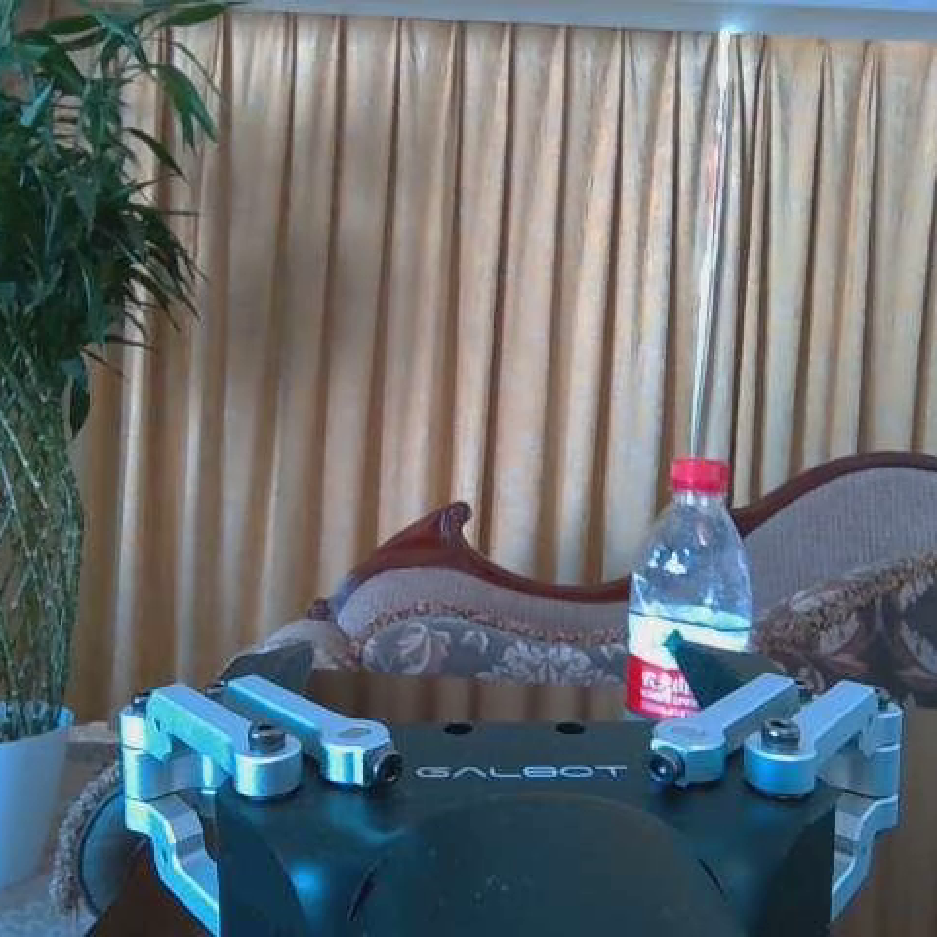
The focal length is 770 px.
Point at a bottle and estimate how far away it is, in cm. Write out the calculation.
Location: (692, 576)
Edge pixels: (631, 588), (748, 591)
Size in the image = √((748 − 631)² + (591 − 588)²) = 117 px
Real size ≈ 6.3 cm
Distance from the camera = focal length × real size / size in the image = 770 × 6.3 / 117 = 41.5 cm
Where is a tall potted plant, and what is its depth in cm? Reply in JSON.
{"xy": [22, 233], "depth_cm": 162.7}
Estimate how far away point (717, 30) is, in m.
2.348
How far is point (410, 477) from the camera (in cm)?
240.7
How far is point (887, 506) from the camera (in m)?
1.802
